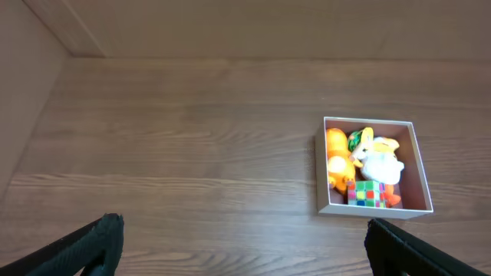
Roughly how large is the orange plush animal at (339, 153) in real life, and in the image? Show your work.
Real span ≈ 14.4 cm
Edges: (338, 129), (343, 194)
Span in the image = sqrt((343 - 338)^2 + (194 - 129)^2) = 65 px
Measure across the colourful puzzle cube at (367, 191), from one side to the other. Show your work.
Real span ≈ 5.0 cm
Edges: (367, 181), (367, 206)
Span in the image = 206 - 181 = 25 px
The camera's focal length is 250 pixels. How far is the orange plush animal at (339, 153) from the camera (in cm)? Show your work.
Distance from the camera = focal length * real span / span in the image = 250 * 14.4 / 65 = 55.4 cm
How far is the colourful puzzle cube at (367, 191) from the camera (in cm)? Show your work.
Distance from the camera = focal length * real span / span in the image = 250 * 5.0 / 25 = 50.0 cm
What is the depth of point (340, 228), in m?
0.531
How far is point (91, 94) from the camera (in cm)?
69.8
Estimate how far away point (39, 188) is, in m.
0.578
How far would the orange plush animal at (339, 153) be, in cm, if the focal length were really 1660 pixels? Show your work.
Distance from the camera = focal length * real span / span in the image = 1660 * 14.4 / 65 = 367.8 cm
